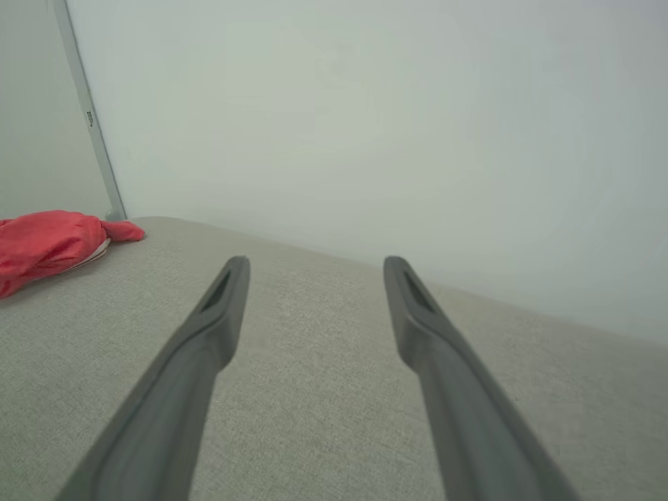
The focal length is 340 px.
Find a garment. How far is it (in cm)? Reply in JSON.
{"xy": [7, 252], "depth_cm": 38.5}
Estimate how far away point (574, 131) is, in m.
0.42
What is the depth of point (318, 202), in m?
0.65
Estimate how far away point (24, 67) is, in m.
0.72
